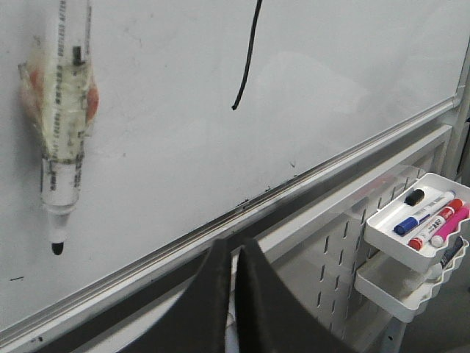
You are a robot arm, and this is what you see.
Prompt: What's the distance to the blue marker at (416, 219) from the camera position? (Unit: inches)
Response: About 19.5 inches.

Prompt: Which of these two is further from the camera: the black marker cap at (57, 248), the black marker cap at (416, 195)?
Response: The black marker cap at (416, 195).

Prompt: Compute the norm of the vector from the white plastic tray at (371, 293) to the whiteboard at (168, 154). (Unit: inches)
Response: About 16.0 inches.

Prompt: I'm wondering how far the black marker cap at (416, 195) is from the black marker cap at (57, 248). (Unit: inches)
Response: About 20.4 inches.

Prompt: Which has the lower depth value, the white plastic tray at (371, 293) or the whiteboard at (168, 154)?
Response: The whiteboard.

